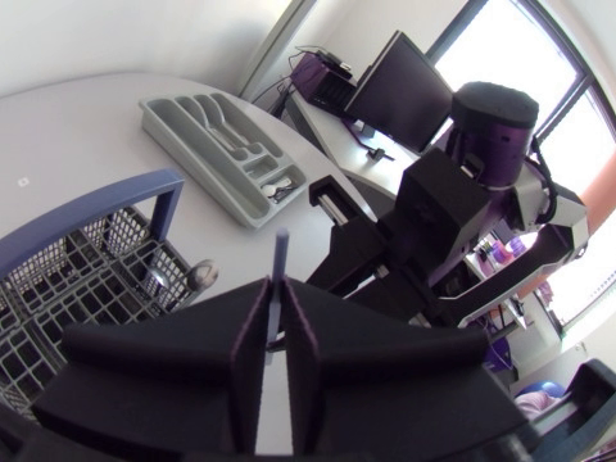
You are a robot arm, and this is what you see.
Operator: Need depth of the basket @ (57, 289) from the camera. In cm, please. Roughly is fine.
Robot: It's about 17cm away.
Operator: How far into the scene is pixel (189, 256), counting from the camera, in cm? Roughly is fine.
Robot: That's 41cm.
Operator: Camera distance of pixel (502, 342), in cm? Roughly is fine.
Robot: Looks like 225cm.
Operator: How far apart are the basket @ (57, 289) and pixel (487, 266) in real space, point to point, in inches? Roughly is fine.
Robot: The distance is about 76in.
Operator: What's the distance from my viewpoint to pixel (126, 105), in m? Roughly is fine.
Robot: About 0.52m from the camera.
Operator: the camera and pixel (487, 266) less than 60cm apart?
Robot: No
